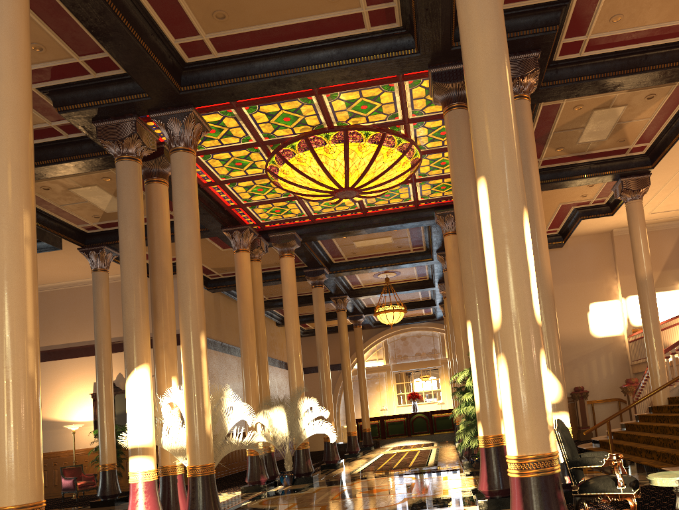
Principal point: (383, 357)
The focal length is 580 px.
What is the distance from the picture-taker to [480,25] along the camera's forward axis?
4307 mm

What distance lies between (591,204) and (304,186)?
316 inches

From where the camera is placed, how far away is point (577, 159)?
39.6 feet

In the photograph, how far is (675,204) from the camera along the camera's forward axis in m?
16.1

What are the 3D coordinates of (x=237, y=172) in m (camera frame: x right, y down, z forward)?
(-2.85, -3.51, 10.91)

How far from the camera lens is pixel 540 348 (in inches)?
161

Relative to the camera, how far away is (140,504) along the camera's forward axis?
7723 millimetres

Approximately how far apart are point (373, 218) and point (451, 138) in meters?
6.27

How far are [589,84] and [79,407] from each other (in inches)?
610

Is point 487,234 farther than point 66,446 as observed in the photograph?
No

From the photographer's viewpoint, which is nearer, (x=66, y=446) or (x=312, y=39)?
(x=312, y=39)

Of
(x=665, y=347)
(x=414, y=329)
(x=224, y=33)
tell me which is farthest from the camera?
(x=414, y=329)

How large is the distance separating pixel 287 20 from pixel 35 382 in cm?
517

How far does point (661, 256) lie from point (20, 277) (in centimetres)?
1746

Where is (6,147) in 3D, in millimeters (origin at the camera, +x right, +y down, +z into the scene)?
(-3069, -1696, 4645)

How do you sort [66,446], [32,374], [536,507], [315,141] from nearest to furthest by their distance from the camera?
[536,507] < [32,374] < [315,141] < [66,446]

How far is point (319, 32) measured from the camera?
7.29 m

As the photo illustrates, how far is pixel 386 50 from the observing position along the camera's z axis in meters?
7.49

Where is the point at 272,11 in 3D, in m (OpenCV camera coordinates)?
(-1.39, -4.11, 6.85)

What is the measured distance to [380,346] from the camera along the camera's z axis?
1171 inches

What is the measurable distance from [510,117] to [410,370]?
83.4 feet

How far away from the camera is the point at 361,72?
773cm

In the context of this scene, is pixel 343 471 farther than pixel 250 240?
Yes
